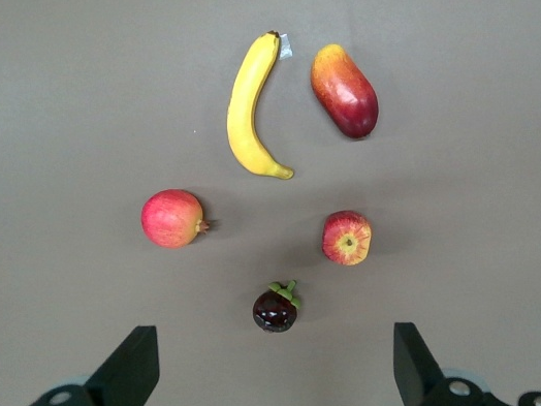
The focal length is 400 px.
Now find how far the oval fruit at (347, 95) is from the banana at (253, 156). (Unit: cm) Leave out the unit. 14.2
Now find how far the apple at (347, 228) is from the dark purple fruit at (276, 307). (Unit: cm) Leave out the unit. 14.8
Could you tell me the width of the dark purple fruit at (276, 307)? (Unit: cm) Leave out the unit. 6.2
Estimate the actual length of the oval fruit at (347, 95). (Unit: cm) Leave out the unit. 11.5
